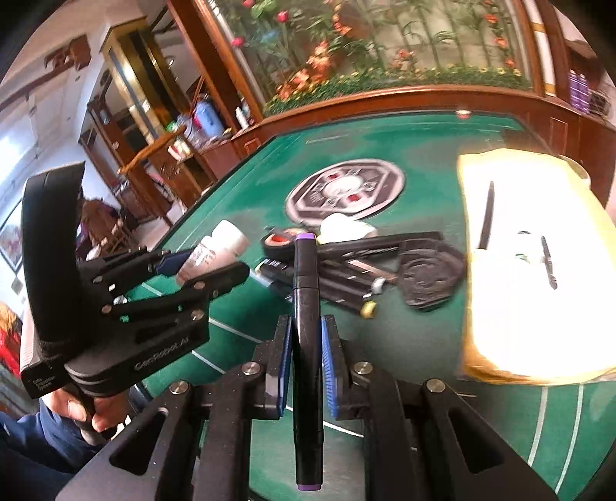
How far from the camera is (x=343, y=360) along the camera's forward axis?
0.083m

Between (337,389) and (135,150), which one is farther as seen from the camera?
(135,150)

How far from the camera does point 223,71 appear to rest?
1.230 m

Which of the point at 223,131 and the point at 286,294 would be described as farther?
the point at 223,131

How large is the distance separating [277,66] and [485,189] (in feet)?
4.969

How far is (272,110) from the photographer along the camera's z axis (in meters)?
1.368

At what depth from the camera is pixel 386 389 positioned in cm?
6.5

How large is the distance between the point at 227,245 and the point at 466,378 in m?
0.204

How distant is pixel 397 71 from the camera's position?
0.913m

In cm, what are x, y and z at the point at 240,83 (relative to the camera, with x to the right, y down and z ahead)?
(-45.2, -119.2, 122.8)

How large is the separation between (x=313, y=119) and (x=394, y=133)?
99.8 cm

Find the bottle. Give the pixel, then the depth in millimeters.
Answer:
(216, 251), 161 millimeters

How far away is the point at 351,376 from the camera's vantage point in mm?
75

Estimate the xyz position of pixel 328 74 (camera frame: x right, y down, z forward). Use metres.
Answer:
(0.124, -1.079, 1.070)

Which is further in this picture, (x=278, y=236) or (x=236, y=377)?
(x=278, y=236)

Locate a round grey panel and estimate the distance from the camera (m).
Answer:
(347, 189), 0.352 m

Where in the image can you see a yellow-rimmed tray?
(474, 347)

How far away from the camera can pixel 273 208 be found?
394mm

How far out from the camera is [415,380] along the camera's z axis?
5.67 inches

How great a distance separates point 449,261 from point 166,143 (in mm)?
1340
